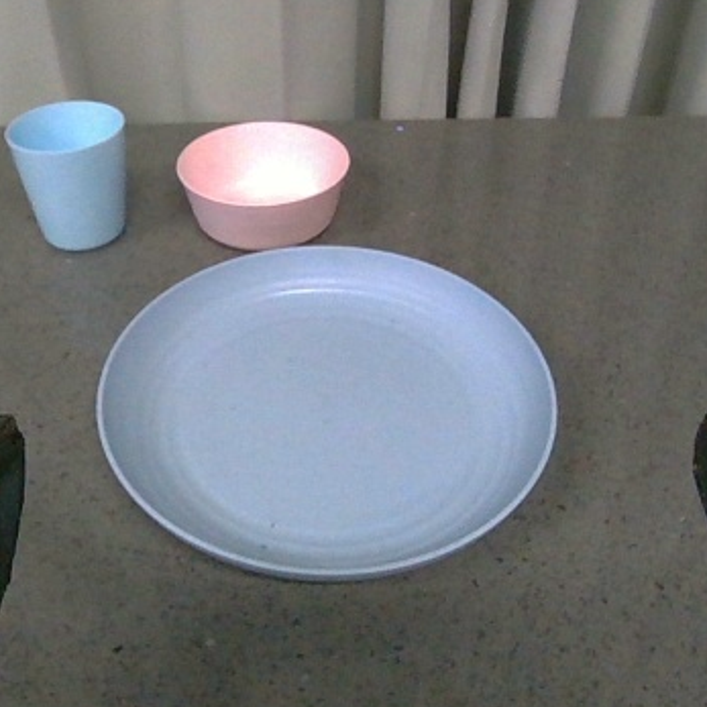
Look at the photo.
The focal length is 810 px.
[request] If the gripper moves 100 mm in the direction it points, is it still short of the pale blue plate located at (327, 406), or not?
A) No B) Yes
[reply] B)
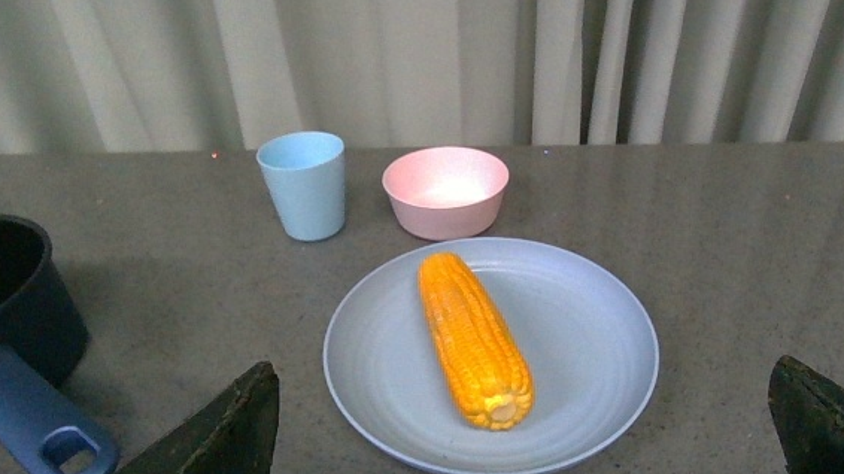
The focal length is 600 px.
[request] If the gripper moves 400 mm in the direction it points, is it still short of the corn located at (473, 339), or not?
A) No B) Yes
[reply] A)
